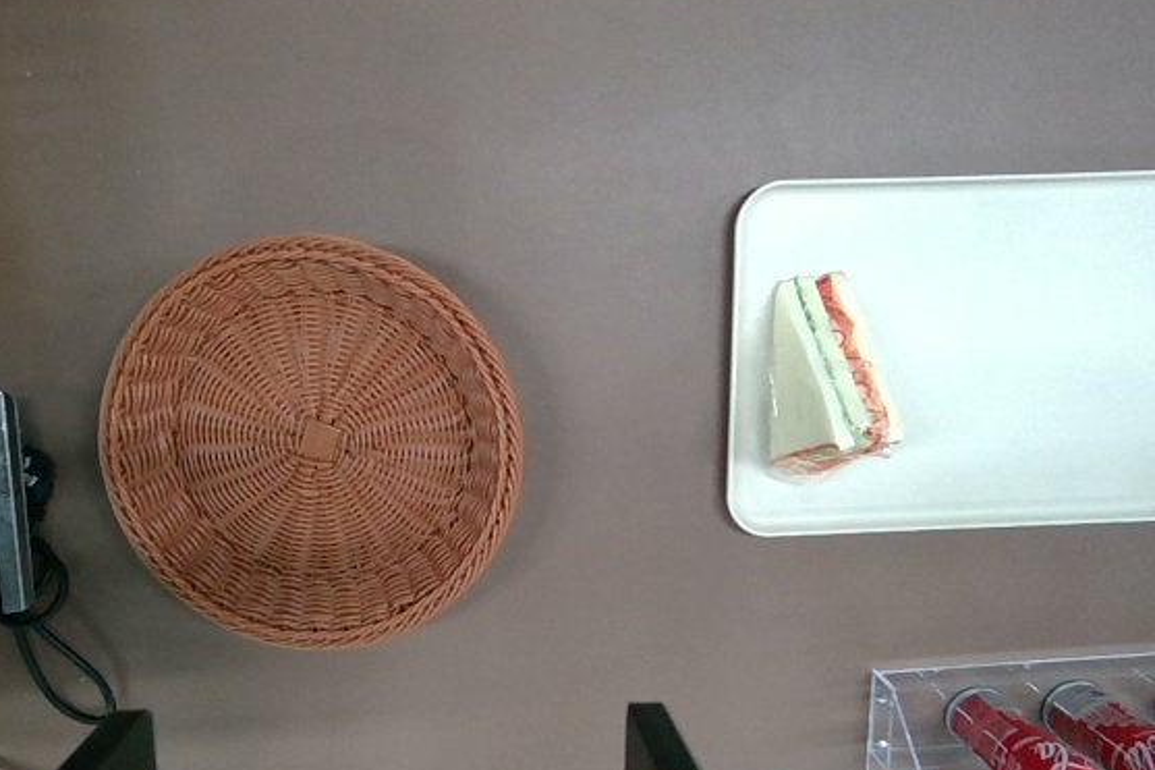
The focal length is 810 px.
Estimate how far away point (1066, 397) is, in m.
0.615
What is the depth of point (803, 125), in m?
0.568
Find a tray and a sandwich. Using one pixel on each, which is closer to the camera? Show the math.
Tray: pixel (1004, 289), depth ≈ 59.5 cm
Sandwich: pixel (834, 416), depth ≈ 51.8 cm
Comparison: 51.8 < 59.5
Closer: sandwich
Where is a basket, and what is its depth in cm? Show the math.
Location: (314, 430)
Edge pixels: (100, 442), (521, 442)
Apparent size = 521 − 100 = 421 px
Actual size ≈ 28.9 cm
Depth = focal length × actual size / apparent size = 810 × 28.9 / 421 = 55.6 cm
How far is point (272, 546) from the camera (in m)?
0.617
